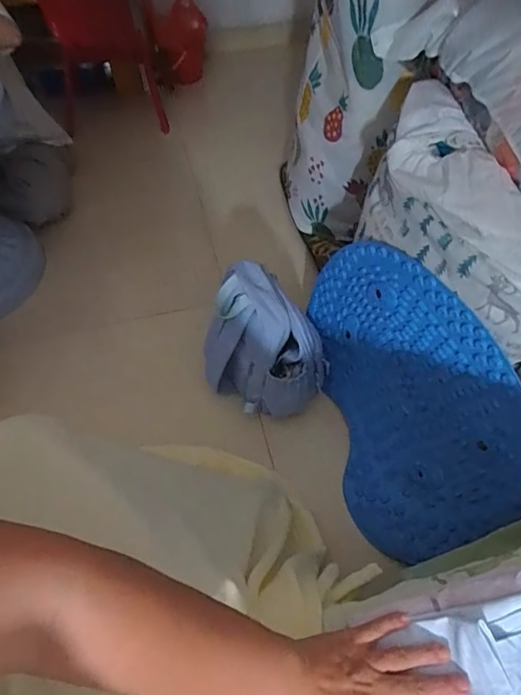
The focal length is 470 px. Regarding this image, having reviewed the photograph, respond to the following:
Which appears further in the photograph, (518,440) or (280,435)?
(280,435)

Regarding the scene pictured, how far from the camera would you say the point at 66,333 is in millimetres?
1422

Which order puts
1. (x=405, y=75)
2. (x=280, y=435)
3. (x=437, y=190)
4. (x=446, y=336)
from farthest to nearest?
(x=280, y=435) > (x=405, y=75) > (x=446, y=336) > (x=437, y=190)

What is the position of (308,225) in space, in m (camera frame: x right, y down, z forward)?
(0.145, -0.371, 1.428)

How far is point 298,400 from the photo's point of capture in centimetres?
104.1

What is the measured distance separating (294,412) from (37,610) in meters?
0.845

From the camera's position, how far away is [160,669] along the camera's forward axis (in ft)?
0.987

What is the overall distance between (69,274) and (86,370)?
0.324m

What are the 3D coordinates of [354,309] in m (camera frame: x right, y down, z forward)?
(0.204, -0.082, 1.023)

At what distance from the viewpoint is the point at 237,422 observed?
114.5 cm

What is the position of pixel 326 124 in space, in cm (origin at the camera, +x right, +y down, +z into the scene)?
(15.8, -53.5, 112.8)

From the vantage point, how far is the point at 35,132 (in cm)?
165.4

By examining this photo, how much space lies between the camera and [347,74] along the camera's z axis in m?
1.016

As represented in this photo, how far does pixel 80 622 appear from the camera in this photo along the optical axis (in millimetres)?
271

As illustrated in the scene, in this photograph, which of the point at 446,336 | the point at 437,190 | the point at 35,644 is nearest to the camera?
the point at 35,644

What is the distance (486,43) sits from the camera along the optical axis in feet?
2.275

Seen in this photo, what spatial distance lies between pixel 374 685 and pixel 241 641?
13.7 cm

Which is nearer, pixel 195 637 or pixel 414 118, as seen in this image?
pixel 195 637

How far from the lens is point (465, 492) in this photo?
0.840m

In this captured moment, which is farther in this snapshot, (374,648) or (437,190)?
(437,190)

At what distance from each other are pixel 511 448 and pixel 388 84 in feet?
2.420

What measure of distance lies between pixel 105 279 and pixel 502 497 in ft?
4.129

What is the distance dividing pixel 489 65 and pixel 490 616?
0.724 metres
